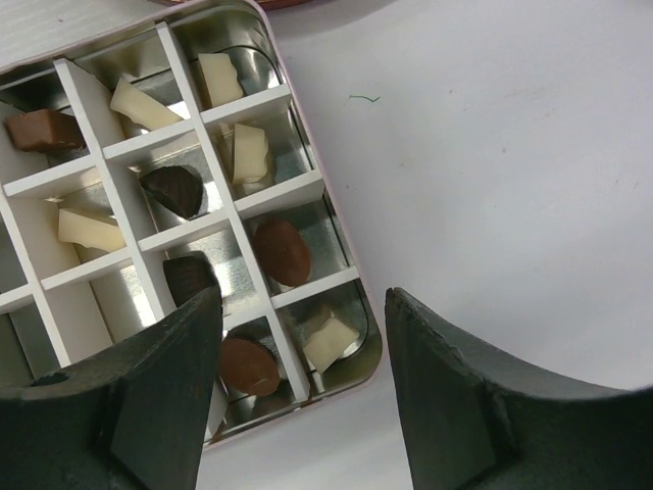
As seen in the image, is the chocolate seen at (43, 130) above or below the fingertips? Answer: above
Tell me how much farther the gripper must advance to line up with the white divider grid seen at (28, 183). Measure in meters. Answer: approx. 0.059 meters
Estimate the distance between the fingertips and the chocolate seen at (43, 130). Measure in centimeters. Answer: approx. 14.7 centimeters
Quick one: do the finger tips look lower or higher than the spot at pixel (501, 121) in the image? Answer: lower
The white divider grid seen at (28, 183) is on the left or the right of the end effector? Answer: left
